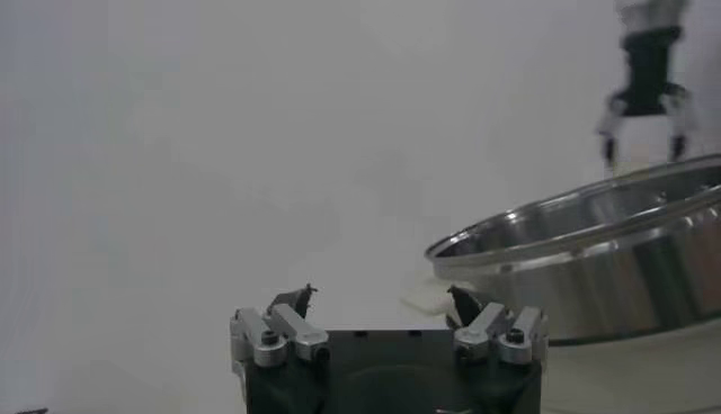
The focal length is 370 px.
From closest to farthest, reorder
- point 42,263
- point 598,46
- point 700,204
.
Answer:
point 700,204, point 42,263, point 598,46

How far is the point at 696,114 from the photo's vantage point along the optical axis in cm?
83.8

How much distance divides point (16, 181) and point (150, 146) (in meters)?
0.192

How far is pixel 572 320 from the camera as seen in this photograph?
244mm

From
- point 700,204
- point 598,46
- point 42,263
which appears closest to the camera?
point 700,204

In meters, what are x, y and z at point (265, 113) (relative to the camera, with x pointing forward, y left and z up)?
(0.626, 0.164, 0.162)

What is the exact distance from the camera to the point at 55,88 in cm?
56.2

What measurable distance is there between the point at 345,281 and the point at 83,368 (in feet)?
1.391

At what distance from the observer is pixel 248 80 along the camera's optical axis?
2.040ft

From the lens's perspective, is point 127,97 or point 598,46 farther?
point 598,46

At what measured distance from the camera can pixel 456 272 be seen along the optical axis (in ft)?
0.986

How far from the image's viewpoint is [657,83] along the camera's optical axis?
487 millimetres

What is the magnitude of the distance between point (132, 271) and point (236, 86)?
34.2cm

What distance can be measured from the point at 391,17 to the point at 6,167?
2.191 ft

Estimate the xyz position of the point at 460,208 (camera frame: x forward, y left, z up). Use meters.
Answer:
(0.695, -0.183, 0.000)

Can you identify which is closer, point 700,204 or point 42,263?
point 700,204

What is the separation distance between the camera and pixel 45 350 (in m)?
0.554

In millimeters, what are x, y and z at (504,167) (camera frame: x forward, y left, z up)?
(720, -276, 81)

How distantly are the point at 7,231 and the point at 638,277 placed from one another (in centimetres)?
76.7

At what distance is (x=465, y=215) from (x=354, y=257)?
0.226 m

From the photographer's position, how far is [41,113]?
55.7cm

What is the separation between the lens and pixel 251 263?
61.6 centimetres
